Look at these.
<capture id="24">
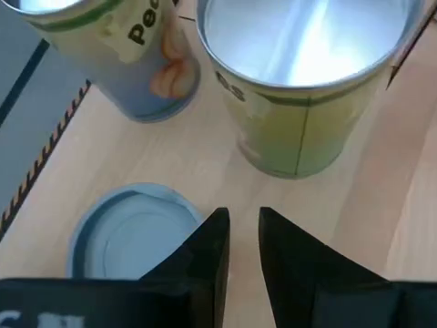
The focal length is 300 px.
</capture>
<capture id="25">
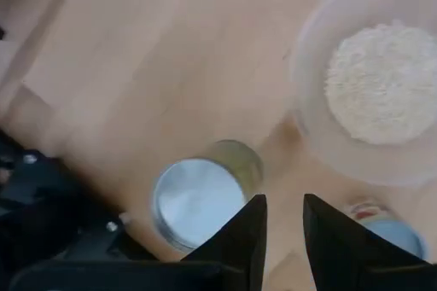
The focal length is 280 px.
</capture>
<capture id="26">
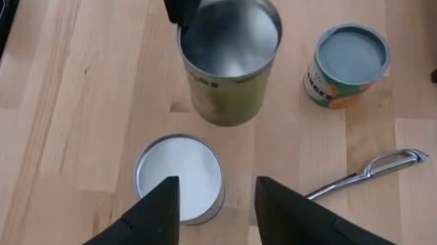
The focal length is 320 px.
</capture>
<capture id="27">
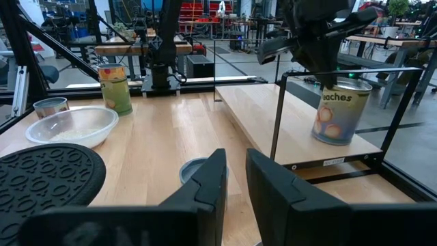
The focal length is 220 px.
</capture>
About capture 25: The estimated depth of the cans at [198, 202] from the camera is 0.180 m.
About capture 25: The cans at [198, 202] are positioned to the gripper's left.
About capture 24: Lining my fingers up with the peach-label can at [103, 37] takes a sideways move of 0.059 m to the left.
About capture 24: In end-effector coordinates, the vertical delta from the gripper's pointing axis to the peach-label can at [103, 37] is 0.065 m up.
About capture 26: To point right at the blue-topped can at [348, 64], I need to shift 0.142 m to the right and 0.021 m up.
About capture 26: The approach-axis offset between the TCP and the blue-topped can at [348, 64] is 0.208 m.
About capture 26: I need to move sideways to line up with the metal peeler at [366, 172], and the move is 0.162 m to the right.
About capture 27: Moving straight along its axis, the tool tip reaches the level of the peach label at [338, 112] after 0.236 m.
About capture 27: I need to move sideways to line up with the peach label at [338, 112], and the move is 0.183 m to the right.
